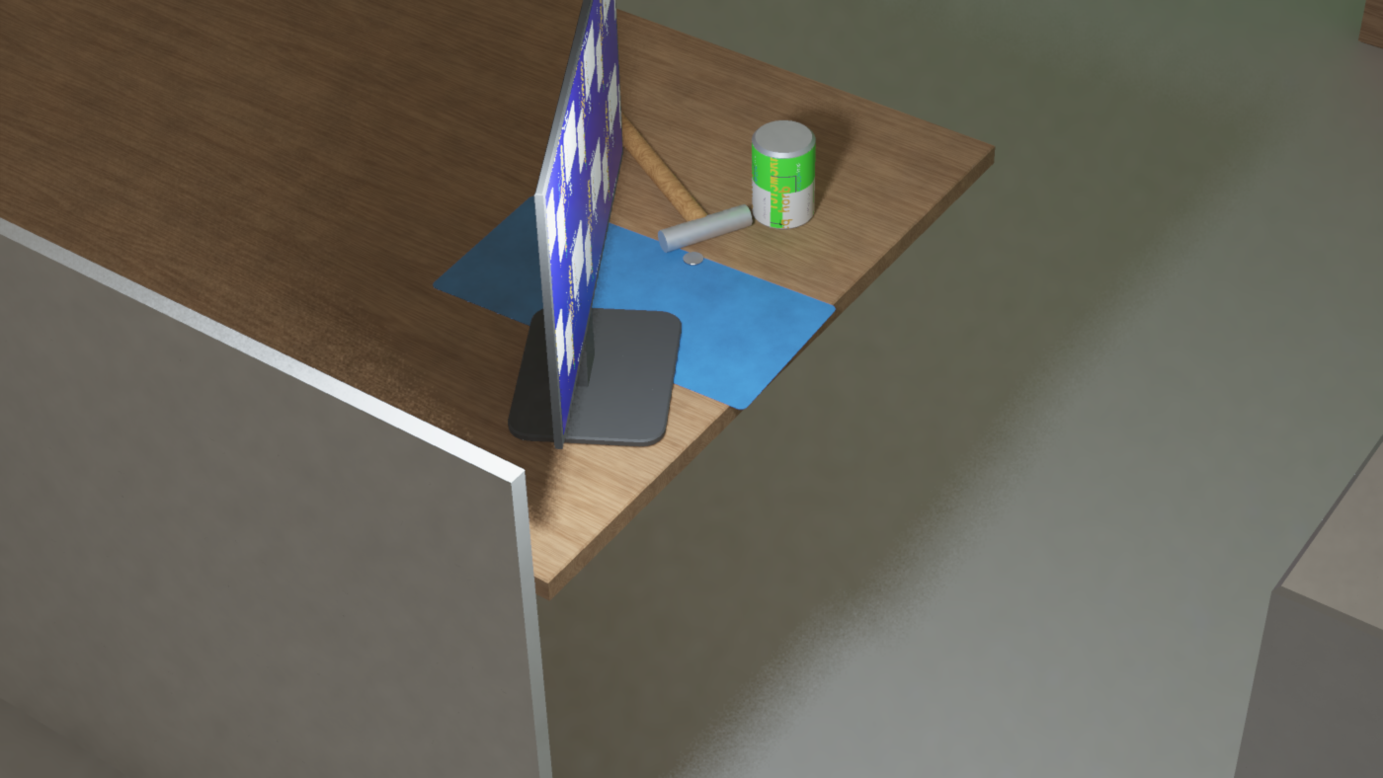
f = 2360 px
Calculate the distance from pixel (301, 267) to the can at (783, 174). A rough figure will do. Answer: 2 ft.
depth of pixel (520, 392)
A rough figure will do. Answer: 8 ft.
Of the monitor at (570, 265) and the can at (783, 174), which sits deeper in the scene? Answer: The can.
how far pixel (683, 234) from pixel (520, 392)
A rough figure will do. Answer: 1 ft.
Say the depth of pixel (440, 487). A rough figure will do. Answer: 7 ft.
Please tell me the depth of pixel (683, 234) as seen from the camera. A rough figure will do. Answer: 9 ft.
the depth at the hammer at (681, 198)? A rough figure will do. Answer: 9 ft.
